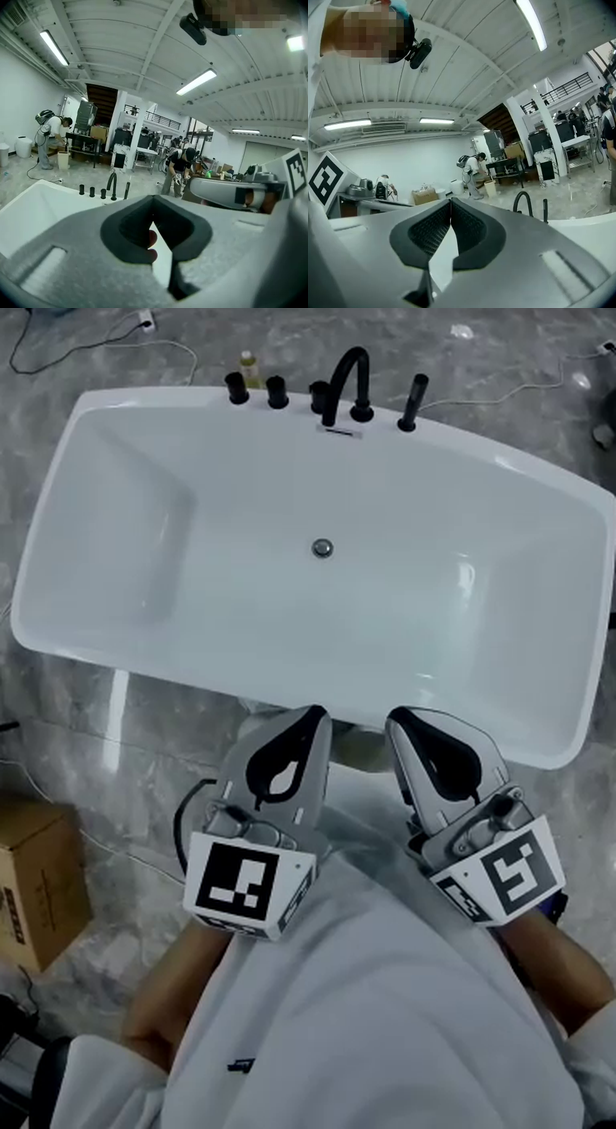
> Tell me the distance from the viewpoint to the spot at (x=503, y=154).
The estimated depth of the spot at (x=503, y=154) from the camera is 337 cm.
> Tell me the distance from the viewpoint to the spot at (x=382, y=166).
The estimated depth of the spot at (x=382, y=166) from the camera is 261 cm.
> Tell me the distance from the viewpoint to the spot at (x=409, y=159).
The estimated depth of the spot at (x=409, y=159) from the camera is 323 cm.
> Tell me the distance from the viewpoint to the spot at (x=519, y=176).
The estimated depth of the spot at (x=519, y=176) from the camera is 260 cm.
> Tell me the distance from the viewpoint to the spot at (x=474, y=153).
The estimated depth of the spot at (x=474, y=153) from the camera is 529 cm.
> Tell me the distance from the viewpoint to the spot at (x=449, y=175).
The estimated depth of the spot at (x=449, y=175) from the camera is 406 cm.
